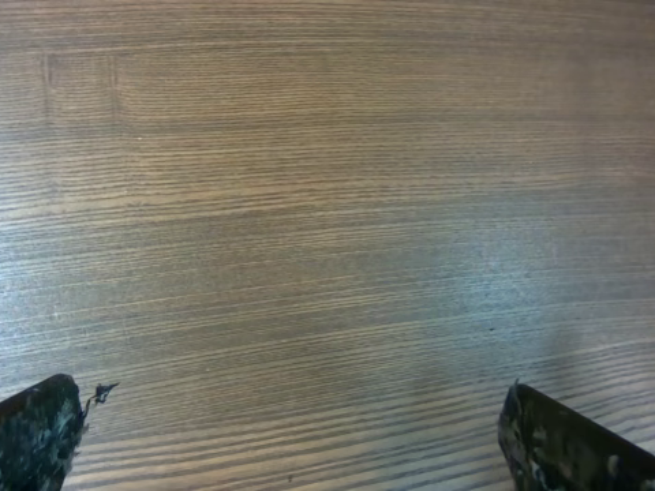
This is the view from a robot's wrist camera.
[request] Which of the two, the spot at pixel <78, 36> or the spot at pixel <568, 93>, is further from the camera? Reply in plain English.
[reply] Looks like the spot at pixel <568, 93>.
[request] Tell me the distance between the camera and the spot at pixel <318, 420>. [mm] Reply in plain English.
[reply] Estimated at 266 mm.
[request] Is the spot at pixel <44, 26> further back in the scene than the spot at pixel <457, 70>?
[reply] No.
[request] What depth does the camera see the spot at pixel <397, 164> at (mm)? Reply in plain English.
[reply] Looks like 299 mm.
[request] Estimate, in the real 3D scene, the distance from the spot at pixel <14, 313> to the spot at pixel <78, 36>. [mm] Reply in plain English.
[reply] approx 163 mm
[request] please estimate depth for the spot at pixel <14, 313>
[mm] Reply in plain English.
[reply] 225 mm.
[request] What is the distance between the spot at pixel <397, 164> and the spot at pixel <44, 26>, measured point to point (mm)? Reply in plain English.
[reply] Roughly 229 mm in a straight line.
